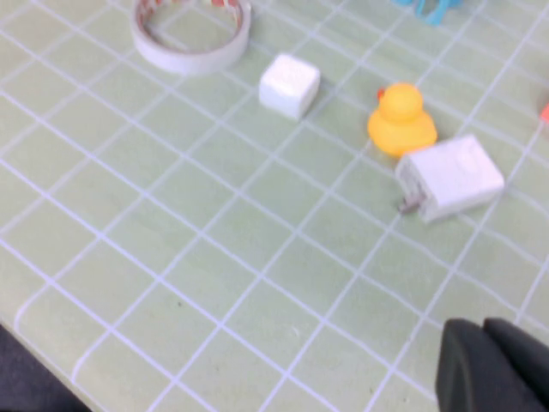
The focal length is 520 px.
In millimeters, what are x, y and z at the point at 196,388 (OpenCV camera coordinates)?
(-41, 102, 303)

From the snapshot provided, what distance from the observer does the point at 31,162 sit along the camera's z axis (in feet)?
1.202

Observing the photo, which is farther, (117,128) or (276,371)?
(117,128)

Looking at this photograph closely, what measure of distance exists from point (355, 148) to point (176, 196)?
0.141 m

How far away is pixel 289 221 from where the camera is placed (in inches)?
14.24

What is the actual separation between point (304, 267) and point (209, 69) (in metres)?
0.181

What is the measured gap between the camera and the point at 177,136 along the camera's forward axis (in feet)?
1.272

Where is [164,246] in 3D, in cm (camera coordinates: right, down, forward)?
(-6.9, 2.3, 34.4)

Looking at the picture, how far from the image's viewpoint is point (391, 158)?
395 mm

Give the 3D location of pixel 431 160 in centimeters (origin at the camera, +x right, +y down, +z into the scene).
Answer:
(11.4, -3.6, 36.1)

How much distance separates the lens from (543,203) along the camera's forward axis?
15.25 inches

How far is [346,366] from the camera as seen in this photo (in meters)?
0.316

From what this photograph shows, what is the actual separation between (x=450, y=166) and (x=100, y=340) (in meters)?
0.255

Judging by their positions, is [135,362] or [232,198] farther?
[232,198]

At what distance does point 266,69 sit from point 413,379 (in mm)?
261

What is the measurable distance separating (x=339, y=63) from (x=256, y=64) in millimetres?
71

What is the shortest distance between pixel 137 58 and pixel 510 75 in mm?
316

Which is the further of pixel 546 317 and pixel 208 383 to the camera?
pixel 546 317

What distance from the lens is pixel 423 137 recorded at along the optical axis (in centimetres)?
38.2

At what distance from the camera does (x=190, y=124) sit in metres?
0.394

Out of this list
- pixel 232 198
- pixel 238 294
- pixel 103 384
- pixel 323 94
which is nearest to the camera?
pixel 103 384

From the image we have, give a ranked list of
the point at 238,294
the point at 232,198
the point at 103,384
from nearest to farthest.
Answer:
the point at 103,384, the point at 238,294, the point at 232,198

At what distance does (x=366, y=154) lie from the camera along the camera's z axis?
39.5cm
